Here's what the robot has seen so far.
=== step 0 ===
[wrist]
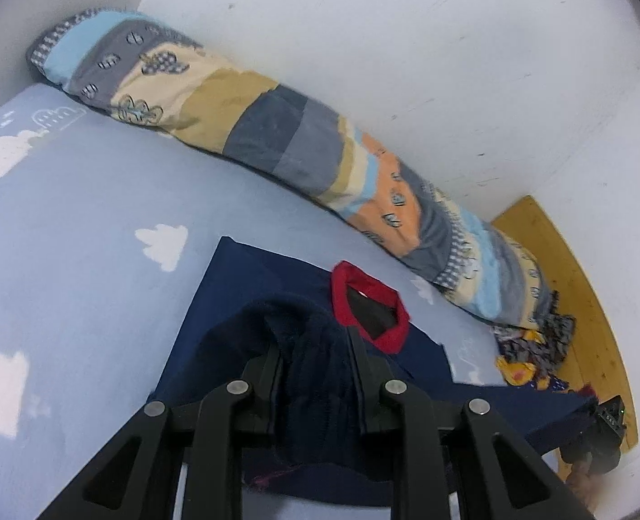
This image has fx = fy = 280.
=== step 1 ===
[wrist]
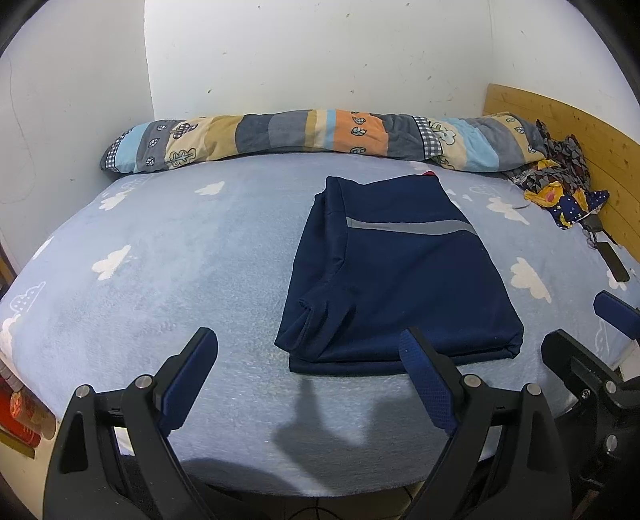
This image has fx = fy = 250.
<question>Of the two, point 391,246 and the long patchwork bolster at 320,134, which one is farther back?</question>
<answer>the long patchwork bolster at 320,134</answer>
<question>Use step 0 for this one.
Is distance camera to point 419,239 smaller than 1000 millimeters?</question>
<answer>yes</answer>
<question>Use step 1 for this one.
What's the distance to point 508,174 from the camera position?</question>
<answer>631 millimeters</answer>
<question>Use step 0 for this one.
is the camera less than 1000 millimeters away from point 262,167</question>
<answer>yes</answer>
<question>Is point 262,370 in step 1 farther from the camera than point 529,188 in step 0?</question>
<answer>no</answer>
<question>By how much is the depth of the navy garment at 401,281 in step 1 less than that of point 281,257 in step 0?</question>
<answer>198 millimeters</answer>
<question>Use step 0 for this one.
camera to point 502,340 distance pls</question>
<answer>771 millimeters</answer>
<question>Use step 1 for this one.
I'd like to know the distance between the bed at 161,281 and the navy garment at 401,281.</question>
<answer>309 millimeters</answer>
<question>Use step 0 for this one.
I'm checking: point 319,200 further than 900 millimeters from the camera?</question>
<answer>no</answer>
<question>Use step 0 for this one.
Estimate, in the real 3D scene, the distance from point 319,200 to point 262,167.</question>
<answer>137 millimeters</answer>
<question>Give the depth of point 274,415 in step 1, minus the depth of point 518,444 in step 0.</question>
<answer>128 millimeters</answer>
